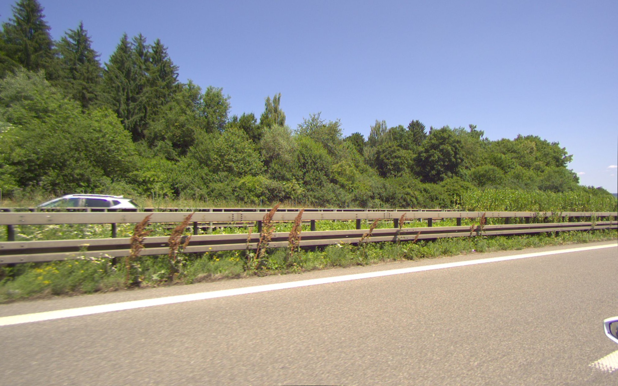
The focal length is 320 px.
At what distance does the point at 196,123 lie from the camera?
1684 inches

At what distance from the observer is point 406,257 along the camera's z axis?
7.74m

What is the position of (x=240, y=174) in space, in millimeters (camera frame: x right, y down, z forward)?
(-8806, -2485, 39581)

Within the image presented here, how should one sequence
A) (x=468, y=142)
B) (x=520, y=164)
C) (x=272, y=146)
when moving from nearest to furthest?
(x=272, y=146) < (x=468, y=142) < (x=520, y=164)

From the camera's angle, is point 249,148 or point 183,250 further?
point 249,148

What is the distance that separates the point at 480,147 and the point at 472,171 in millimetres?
13735

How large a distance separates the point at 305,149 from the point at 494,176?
39181 mm

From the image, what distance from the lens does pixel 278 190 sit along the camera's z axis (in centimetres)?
3657

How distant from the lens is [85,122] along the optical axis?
3016 cm

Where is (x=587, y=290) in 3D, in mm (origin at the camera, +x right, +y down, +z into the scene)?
(4547, 1516, 5222)

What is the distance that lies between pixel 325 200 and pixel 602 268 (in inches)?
1281

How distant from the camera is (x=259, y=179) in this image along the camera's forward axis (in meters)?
35.4

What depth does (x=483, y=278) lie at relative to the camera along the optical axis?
5972 millimetres

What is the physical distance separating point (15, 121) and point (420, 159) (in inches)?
2445

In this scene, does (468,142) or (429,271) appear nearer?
(429,271)

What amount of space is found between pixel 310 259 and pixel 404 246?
2.94 metres

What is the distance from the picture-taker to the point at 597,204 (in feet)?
49.7

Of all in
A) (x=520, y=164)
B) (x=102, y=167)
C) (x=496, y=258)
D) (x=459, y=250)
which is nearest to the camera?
(x=496, y=258)

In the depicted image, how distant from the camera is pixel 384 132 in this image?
7284cm

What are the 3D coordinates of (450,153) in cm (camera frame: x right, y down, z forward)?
(2786, -801, 6339)

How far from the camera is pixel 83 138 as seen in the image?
93.8ft

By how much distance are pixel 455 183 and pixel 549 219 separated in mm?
42257

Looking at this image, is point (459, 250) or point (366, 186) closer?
point (459, 250)
